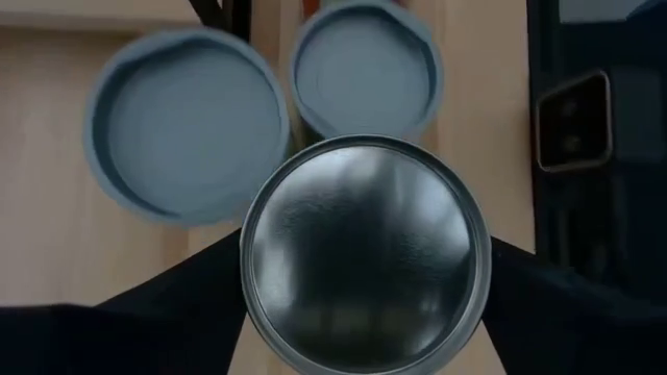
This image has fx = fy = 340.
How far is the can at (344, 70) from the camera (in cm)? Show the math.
Actual size ≈ 6.0 cm
Edges: (291, 71), (442, 70)
Size in pixels = sqrt((442 - 291)^2 + (71 - 70)^2) = 151 px
Depth = focal length * actual size / size in pixels = 340 * 6.0 / 151 = 13.5 cm
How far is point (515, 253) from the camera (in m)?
0.09
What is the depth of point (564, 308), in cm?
6.6
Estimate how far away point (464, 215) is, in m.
0.09
